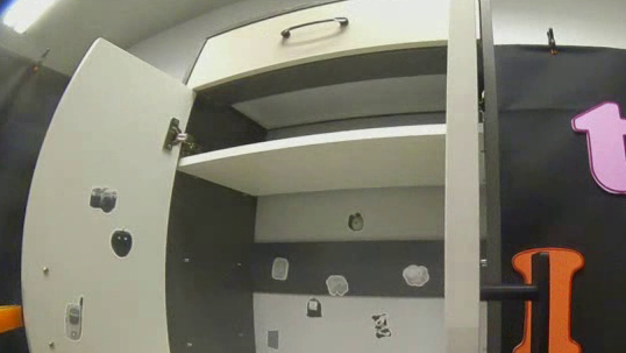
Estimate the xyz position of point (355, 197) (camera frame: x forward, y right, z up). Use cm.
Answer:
(76.1, 8.7, -4.9)

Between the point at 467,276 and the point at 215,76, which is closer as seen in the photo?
the point at 467,276

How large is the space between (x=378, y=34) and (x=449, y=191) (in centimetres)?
45.9

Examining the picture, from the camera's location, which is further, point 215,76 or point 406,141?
point 215,76

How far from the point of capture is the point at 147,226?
0.566 meters

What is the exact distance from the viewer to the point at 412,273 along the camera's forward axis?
658mm

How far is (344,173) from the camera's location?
645 millimetres

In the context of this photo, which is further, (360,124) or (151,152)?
(360,124)

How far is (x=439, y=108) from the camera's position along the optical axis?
708mm

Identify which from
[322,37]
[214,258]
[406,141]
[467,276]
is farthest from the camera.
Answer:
[214,258]

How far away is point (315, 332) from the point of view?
2.328ft

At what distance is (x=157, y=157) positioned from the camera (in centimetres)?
60.4

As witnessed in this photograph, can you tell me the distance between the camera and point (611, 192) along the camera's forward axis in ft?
2.223

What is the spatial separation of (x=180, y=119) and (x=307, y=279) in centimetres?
44.3

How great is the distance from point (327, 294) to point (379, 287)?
0.114 meters

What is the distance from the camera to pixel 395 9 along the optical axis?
55.2 cm

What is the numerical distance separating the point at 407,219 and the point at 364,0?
476 millimetres

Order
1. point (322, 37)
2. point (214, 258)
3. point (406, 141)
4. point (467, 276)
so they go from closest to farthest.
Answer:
point (467, 276)
point (406, 141)
point (322, 37)
point (214, 258)

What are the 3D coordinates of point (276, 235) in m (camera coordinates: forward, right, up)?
(0.820, -0.083, -0.143)

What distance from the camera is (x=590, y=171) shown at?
72.0cm

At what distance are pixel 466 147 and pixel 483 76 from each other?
1.109ft

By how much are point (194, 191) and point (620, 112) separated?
40.79 inches

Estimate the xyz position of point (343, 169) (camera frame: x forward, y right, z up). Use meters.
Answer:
(0.623, 0.051, 0.013)
